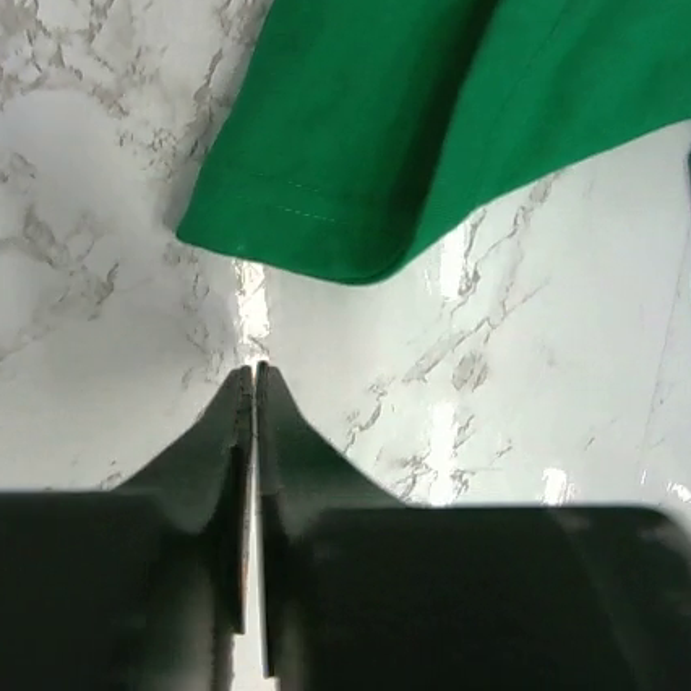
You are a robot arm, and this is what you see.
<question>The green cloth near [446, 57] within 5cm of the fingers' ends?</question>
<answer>No</answer>
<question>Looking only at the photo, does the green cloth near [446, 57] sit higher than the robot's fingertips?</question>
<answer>Yes</answer>
